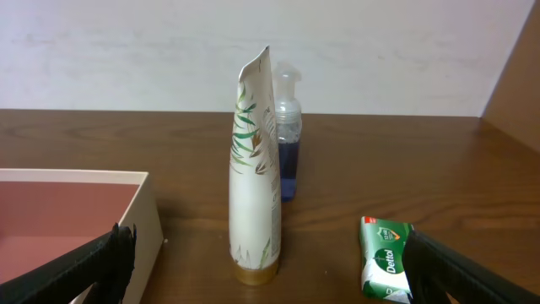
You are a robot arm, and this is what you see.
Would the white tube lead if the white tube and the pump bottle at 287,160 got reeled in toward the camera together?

Yes

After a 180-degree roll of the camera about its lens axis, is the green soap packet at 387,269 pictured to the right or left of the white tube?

Left

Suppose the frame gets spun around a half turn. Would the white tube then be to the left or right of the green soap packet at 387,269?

Right

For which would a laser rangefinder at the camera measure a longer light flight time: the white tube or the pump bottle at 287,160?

The pump bottle

